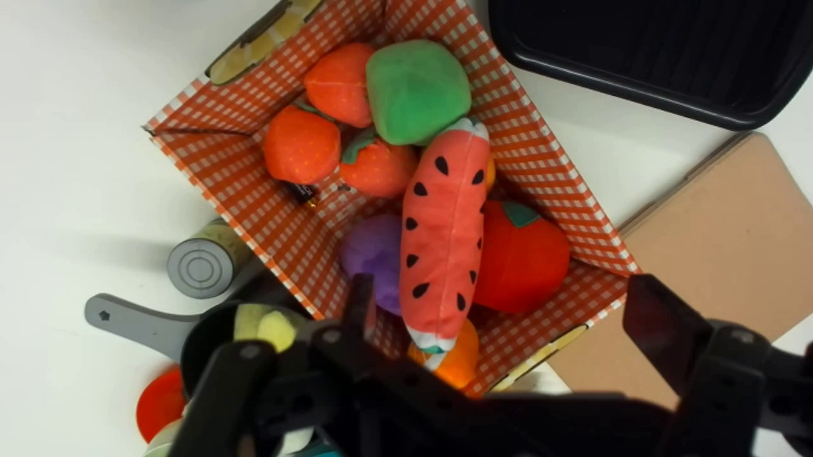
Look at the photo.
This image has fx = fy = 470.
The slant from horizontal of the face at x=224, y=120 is 77 deg.
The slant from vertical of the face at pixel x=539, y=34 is 76 deg.
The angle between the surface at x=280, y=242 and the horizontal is 80 deg.
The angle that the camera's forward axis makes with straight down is 14 deg.
